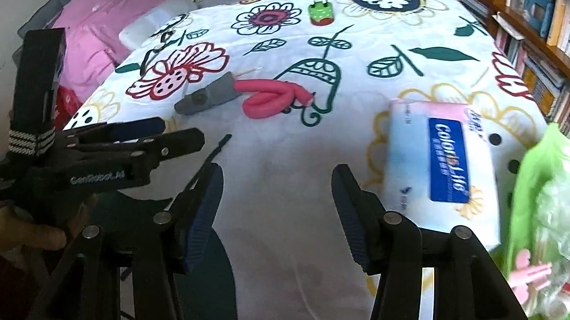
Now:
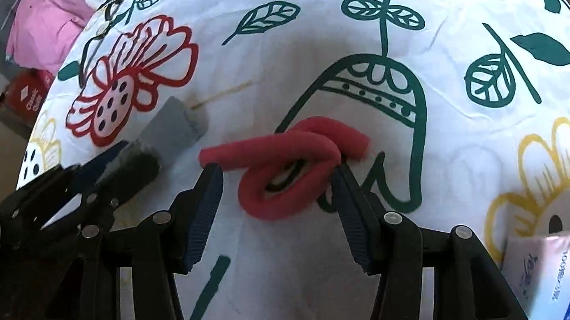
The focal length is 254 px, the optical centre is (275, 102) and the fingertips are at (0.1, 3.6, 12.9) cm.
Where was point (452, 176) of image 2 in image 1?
[351, 101]
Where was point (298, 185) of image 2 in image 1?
[272, 103]
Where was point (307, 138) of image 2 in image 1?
[279, 84]
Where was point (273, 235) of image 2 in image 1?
[257, 123]
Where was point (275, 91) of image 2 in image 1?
[266, 73]
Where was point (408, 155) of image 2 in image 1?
[327, 93]
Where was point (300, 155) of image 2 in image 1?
[275, 91]
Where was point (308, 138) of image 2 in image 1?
[279, 84]
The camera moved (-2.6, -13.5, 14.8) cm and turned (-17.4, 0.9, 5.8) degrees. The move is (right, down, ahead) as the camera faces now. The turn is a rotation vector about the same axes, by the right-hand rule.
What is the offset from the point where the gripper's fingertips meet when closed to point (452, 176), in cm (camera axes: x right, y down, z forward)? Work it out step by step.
Match in image 1: (351, 101)
Lens distortion: too large to triangulate
Depth ≈ 11.6 cm
Right of the camera ≈ 10.2 cm
Down from the camera ≈ 4.2 cm
From the fingertips = (right, down, depth) - fingertips = (10.2, 4.2, 11.6) - (0.1, 3.6, 12.9) = (10.1, 0.6, -1.3) cm
Between the fingers? no
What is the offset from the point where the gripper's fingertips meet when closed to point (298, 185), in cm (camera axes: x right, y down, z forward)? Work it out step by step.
Match in image 1: (272, 103)
Lens distortion: small
Corrected for the turn = (272, 103) rotated by (17.4, -0.9, -5.8) degrees = (264, 24)
Disparity in y = 24 - 185 = -161 px
Pixels from centre = 24 - 102 = -78 px
Depth = (focal length · move down - pixels from centre · move ahead) / disparity = (254 · (-13.5) - (-78) · 14.8) / (-161) = (-3429 - (-1154.4)) / (-161) = -2274.6 / (-161) = 14.1 cm
Right of the camera ≈ 1.3 cm
Down from the camera ≈ 4.8 cm
From the fingertips = (right, down, depth) - fingertips = (1.3, 4.8, 14.1) - (0.1, 3.6, 12.9) = (1.2, 1.2, 1.2) cm
Between the fingers? maybe
